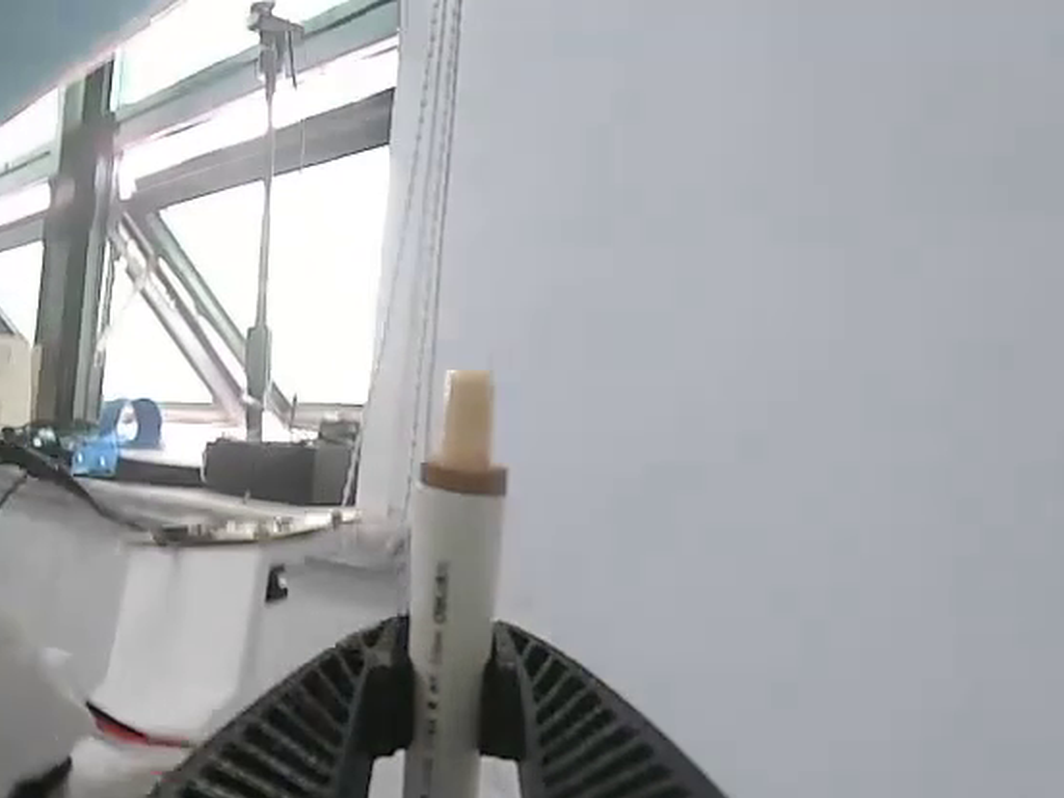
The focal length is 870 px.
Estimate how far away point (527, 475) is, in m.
0.564
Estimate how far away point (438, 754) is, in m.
0.124
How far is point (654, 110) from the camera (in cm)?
52.8
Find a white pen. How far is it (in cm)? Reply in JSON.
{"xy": [446, 542], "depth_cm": 11.7}
